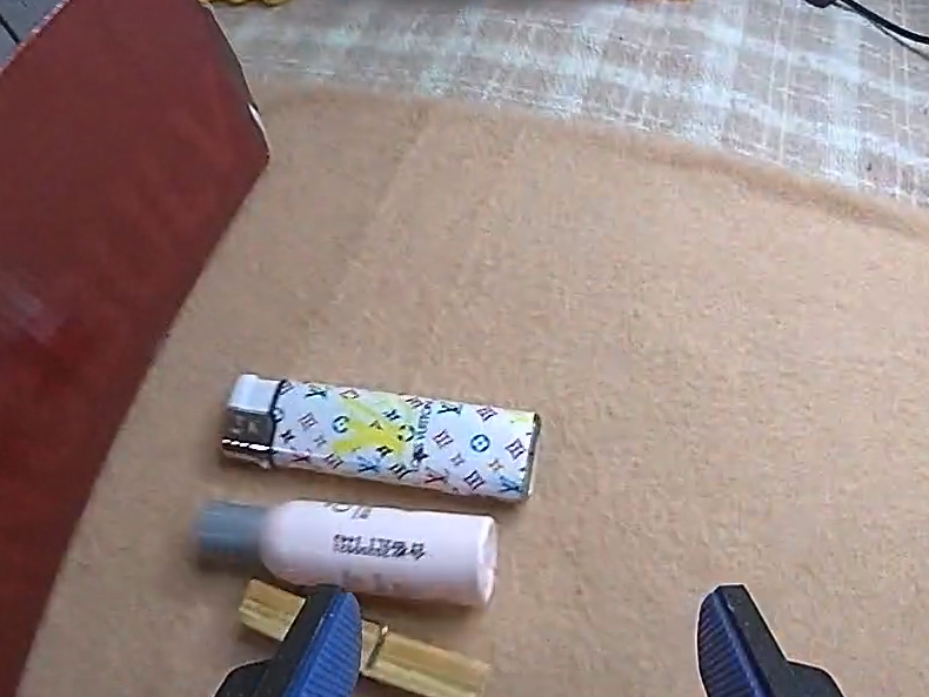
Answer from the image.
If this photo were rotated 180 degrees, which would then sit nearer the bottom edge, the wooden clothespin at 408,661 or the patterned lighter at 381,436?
the patterned lighter
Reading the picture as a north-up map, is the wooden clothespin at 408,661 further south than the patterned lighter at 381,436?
yes
